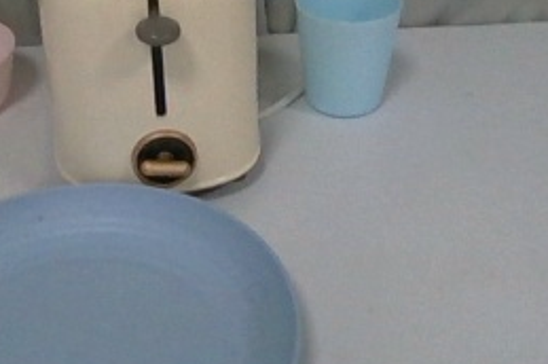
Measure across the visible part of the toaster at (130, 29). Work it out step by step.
Physical size ≈ 12.6 cm
Edge pixels: (42, 32), (254, 26)
Size in the image = √((254 - 42)² + (32 - 26)²) = 212 px
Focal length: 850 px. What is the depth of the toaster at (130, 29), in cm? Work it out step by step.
Depth = focal length × physical size / size in the image = 850 × 12.6 / 212 = 50.5 cm
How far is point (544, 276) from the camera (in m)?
0.482
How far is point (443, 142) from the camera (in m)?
0.603
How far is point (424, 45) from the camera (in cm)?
73.4
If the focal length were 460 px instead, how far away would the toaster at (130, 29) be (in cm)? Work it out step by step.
Depth = focal length × physical size / size in the image = 460 × 12.6 / 212 = 27.3 cm
